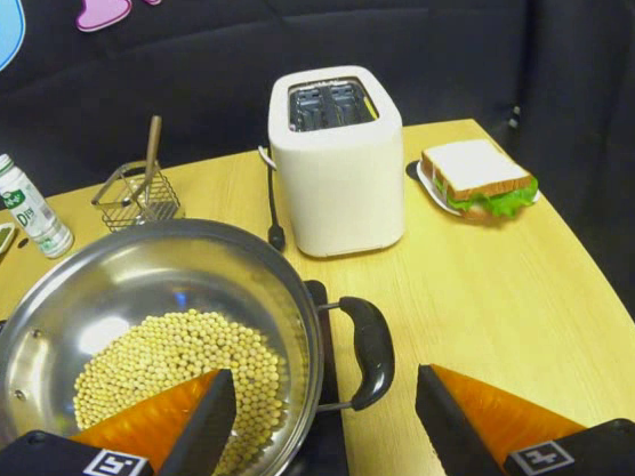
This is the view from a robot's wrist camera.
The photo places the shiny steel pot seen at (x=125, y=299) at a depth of 30cm.
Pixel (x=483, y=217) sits 38cm from the camera.
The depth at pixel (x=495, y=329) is 30cm.
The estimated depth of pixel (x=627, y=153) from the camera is 52cm.
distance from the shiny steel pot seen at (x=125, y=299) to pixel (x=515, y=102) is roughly 93cm
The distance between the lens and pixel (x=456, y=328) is 31cm.
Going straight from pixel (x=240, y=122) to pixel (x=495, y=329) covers 65cm.
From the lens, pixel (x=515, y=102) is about 76cm away.
